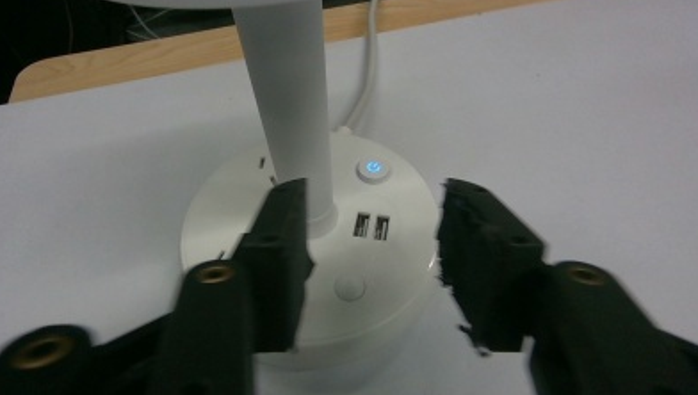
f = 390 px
1. What's the range from the camera to the spot at pixel (515, 246), in millimetres? Digits only.
74
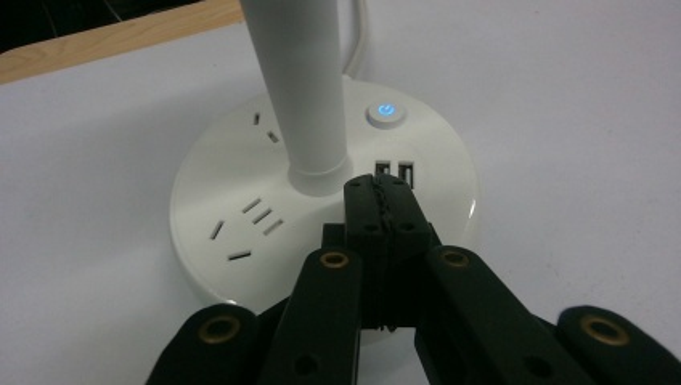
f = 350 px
2. What's the range from the camera to the spot at pixel (211, 166), in millimetres? Digits only.
136
